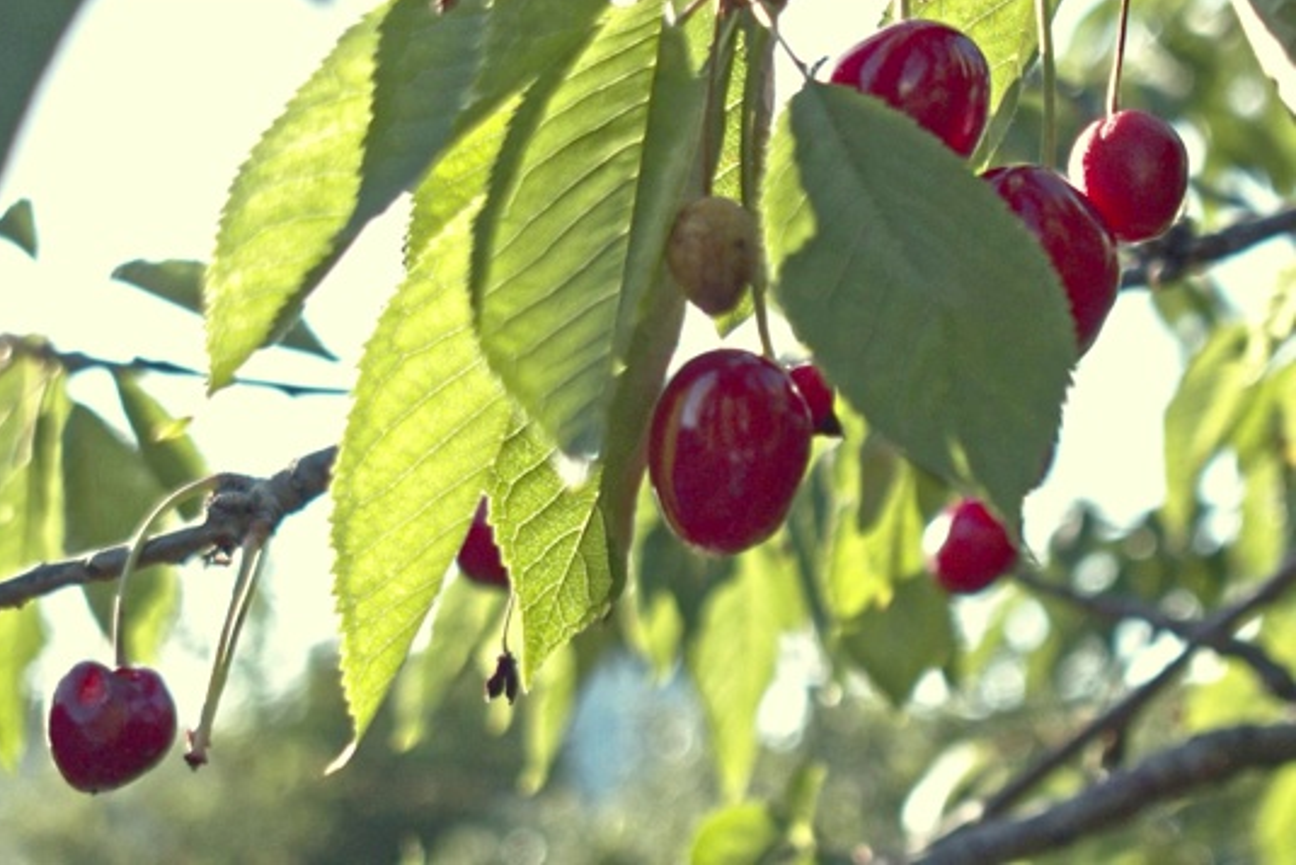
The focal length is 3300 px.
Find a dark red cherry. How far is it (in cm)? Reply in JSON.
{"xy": [727, 449], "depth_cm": 37.6}
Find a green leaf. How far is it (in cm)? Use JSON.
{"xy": [413, 437], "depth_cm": 37.7}
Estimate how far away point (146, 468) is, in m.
0.614
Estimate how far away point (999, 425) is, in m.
0.333
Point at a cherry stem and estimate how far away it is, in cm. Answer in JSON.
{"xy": [226, 648], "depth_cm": 45.7}
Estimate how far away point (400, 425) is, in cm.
37.5
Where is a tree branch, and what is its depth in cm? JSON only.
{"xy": [107, 563], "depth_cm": 48.5}
